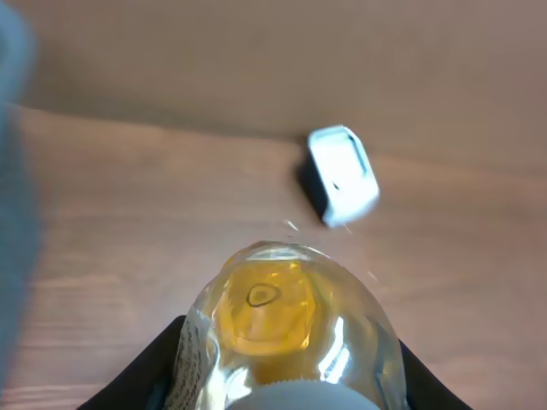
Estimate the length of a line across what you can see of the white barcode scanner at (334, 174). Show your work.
Physical span ≈ 10.8 cm
Edges: (304, 187), (368, 161)
Apparent span = √((368 - 304)² + (187 - 161)²) = 69 px
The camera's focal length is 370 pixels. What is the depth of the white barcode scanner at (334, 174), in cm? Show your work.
Depth = focal length · physical span / apparent span = 370 · 10.8 / 69 = 57.9 cm
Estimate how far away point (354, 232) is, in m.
0.59
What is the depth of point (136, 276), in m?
0.47
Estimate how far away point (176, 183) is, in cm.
55.0
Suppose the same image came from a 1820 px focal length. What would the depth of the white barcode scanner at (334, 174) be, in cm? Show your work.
Depth = focal length · physical span / apparent span = 1820 · 10.8 / 69 = 284.9 cm
